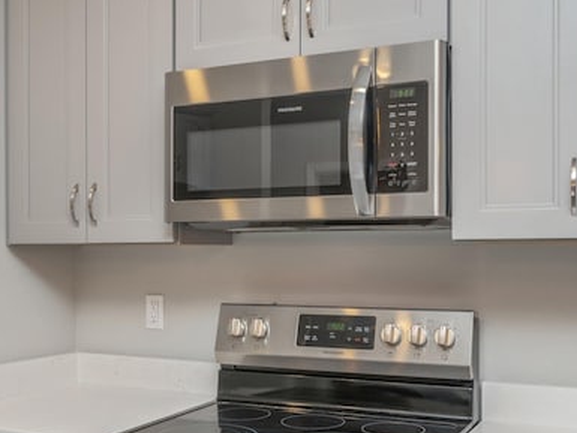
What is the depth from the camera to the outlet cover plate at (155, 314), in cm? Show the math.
Opposite edges: (154, 294), (154, 329)
True size parallel to the image plane ≈ 11.5 cm
Apparent size = 329 - 294 = 35 px
Focal length ≈ 750 px
Depth = focal length · true size / apparent size = 750 · 11.5 / 35 = 246.4 cm
